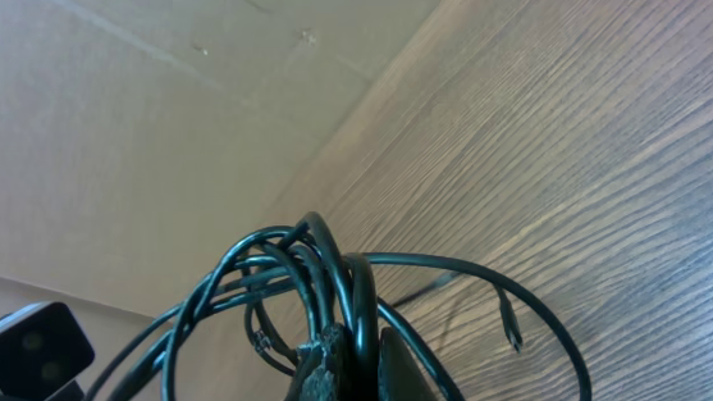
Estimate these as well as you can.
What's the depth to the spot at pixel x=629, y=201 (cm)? Around 23.9 centimetres.
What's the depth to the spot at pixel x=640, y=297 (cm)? Around 21.6 centimetres.
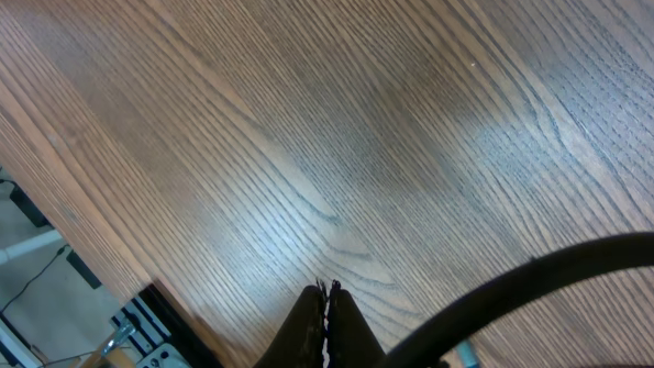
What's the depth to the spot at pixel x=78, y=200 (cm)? Around 35.7 centimetres.
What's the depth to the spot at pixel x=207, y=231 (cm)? Around 31.9 centimetres.
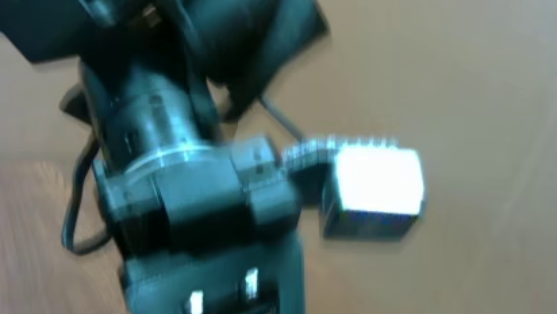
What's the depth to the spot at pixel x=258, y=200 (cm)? Around 15.5 centimetres.
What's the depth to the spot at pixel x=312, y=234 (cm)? Around 86.6 centimetres.
